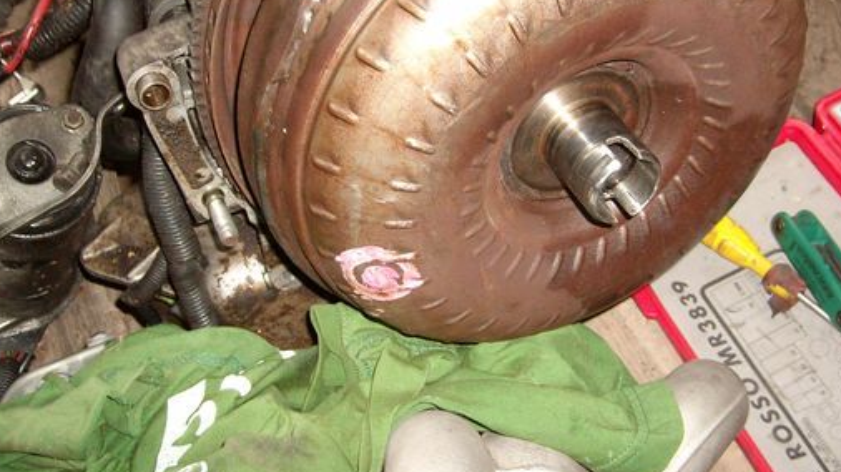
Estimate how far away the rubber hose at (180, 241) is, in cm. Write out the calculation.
Endpoints: (145, 132), (209, 327)
Physical size ≈ 11.3 cm
Size in pixels = √((209 − 145)² + (327 − 132)²) = 205 px
Focal length ≈ 1080 px
Distance = focal length × physical size ÷ size in pixels = 1080 × 11.3 ÷ 205 = 59.5 cm
